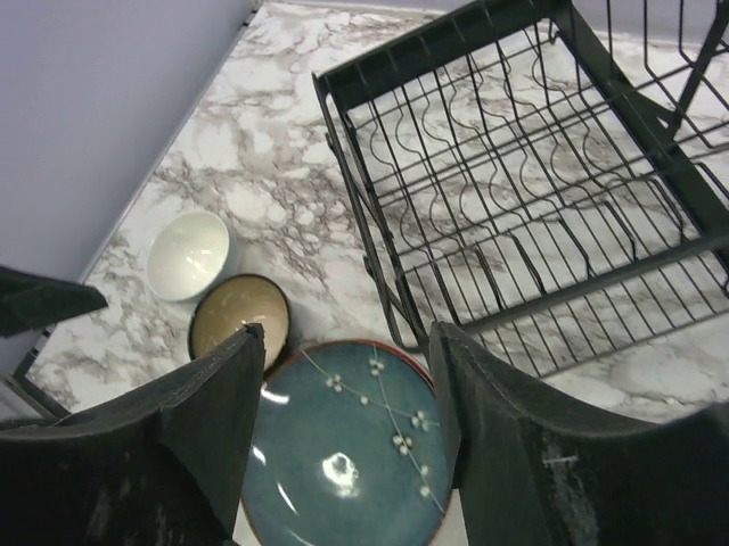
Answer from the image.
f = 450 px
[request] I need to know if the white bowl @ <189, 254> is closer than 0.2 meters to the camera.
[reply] no
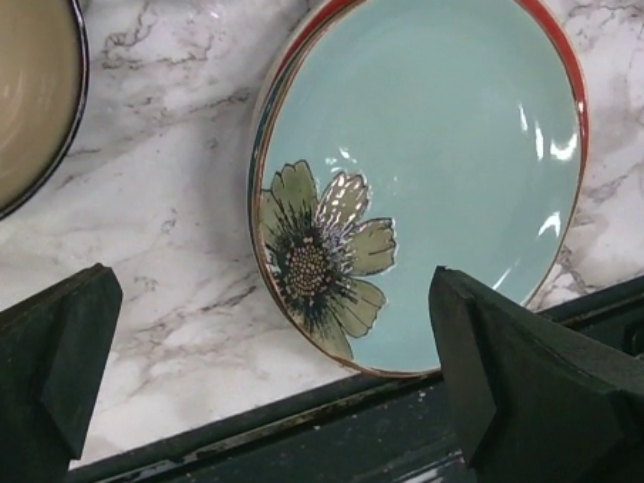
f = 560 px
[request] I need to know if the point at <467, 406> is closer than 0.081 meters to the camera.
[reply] no
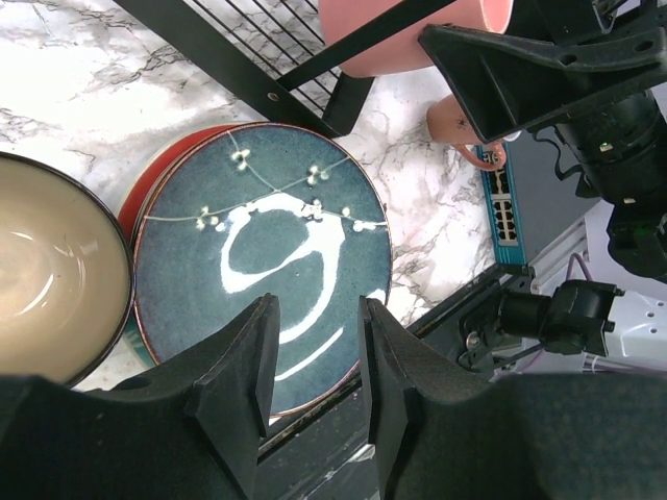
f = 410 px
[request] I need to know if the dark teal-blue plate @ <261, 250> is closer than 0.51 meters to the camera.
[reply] yes
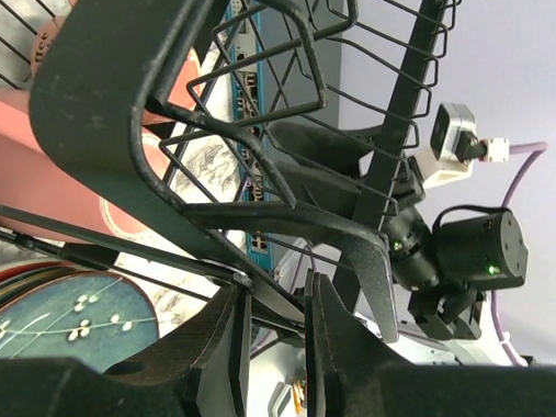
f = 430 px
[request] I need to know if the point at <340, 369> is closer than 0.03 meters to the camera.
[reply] no
